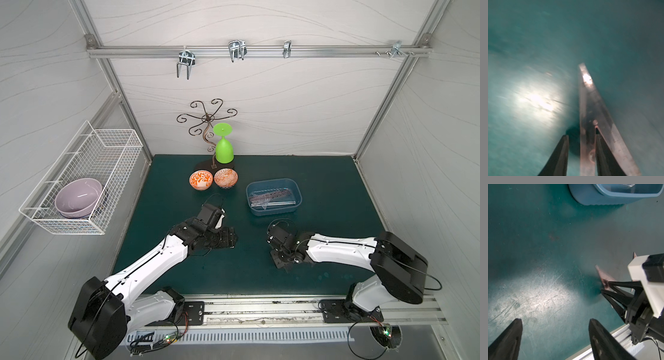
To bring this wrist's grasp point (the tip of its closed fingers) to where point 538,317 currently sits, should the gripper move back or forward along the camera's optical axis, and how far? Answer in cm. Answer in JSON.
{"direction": "forward", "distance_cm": 8.4}

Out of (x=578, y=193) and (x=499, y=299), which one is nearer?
(x=499, y=299)

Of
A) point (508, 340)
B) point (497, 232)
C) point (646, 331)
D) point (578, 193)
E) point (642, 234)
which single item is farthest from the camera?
point (642, 234)

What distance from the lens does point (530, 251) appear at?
0.157 metres

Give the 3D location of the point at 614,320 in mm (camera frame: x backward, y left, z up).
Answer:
(-325, -109, -134)

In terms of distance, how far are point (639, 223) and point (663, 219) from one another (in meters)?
0.163

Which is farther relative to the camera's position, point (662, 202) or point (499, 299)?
point (662, 202)

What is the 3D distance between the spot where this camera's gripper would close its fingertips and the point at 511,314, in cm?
10.5

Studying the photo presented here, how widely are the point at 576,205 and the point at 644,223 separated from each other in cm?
27.1

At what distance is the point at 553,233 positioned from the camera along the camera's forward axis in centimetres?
18.0

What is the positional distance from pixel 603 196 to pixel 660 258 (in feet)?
0.402

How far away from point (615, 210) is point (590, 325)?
28.1 centimetres

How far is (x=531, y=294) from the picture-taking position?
166mm

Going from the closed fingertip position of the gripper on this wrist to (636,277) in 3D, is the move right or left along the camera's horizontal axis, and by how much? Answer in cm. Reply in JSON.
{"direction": "right", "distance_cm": 11.3}

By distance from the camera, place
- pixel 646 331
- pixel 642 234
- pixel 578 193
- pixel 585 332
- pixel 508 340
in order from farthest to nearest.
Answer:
pixel 642 234 > pixel 585 332 > pixel 646 331 > pixel 578 193 > pixel 508 340

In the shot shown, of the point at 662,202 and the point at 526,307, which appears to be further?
the point at 662,202

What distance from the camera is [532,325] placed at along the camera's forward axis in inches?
6.81

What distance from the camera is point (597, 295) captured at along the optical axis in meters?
0.269

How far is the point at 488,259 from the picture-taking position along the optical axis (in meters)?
0.121

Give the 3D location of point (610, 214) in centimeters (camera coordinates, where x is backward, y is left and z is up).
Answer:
(-27.0, -8.5, 13.7)

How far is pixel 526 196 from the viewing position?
0.145 m

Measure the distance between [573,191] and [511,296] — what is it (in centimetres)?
21.0

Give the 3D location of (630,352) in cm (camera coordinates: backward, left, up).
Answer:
(-39.5, -18.3, -26.1)

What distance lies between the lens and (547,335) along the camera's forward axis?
19.5cm

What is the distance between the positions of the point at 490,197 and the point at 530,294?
5.93 inches

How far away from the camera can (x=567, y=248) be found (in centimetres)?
20.3

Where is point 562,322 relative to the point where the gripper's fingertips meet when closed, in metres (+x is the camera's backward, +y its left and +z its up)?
(-0.119, 0.011, -0.054)
